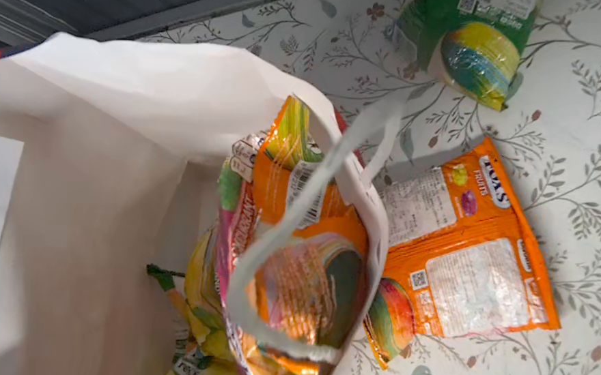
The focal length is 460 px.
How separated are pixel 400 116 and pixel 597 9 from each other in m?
0.177

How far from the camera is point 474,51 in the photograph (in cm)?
33.7

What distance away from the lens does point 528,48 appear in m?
0.348

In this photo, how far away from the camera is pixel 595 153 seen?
30.5 cm

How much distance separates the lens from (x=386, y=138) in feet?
1.317

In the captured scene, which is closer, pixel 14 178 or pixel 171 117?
pixel 14 178

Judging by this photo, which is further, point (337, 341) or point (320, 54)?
point (320, 54)

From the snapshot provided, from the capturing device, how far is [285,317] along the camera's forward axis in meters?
0.156

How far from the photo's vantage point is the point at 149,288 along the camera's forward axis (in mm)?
375

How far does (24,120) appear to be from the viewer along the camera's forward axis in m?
0.246

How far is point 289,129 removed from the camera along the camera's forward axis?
190mm

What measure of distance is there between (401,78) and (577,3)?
156 mm

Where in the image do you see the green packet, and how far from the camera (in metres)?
(483, 8), 0.327 metres

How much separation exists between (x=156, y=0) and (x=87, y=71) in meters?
0.441

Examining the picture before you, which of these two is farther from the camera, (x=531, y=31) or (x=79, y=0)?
(x=79, y=0)

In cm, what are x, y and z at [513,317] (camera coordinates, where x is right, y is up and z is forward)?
(14.7, -8.4, 30.0)

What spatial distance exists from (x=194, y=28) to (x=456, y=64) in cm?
35.6

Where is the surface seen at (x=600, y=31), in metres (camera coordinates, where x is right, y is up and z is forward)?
(0.232, 0.113, 0.318)

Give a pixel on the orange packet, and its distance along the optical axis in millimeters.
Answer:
(463, 255), 313 millimeters
